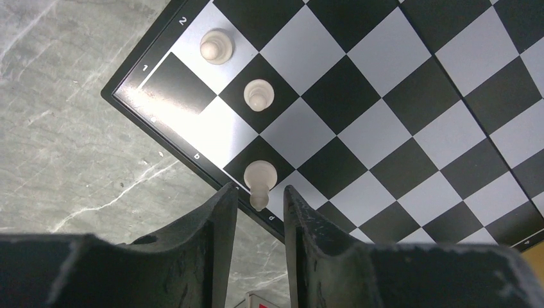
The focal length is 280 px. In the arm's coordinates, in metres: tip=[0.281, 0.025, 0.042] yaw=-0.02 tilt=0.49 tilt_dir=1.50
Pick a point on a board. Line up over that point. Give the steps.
Board: at (397, 131)
Going straight down, the gripper lands at: (260, 183)
Offset right in the picture ≈ 0.078 m
Offset up in the picture ≈ 0.027 m
Picture right, in the arm's axes = (cos(yaw), sin(yaw)) = (cos(-0.02), sin(-0.02)) = (1.000, -0.020)
Picture up, in the arm's axes = (-sin(yaw), cos(yaw)) = (0.020, 1.000)
Move = offset right × picture right + offset up × picture up = 0.078 × (1.000, -0.020) + 0.027 × (0.020, 1.000) = (0.079, 0.025) m
Target = tip + move = (0.281, 0.025) + (0.079, 0.025) = (0.360, 0.050) m
Distance to move = √(0.079² + 0.025²) = 0.083 m
Already lined up (within 0.02 m)? 0.083 ≥ 0.02, so no
